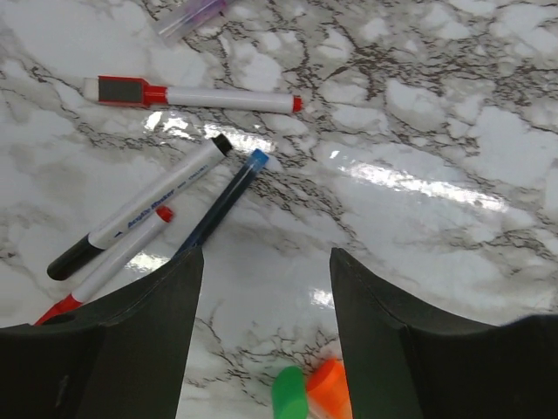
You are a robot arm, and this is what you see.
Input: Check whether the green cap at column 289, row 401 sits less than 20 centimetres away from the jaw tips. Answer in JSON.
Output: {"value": true}
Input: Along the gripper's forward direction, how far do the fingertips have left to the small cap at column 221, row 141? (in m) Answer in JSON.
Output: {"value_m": 0.066}
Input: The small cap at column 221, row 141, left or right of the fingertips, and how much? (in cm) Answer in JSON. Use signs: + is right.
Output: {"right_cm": -2.5}
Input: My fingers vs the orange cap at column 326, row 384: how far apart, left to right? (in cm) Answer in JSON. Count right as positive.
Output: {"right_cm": 3.3}
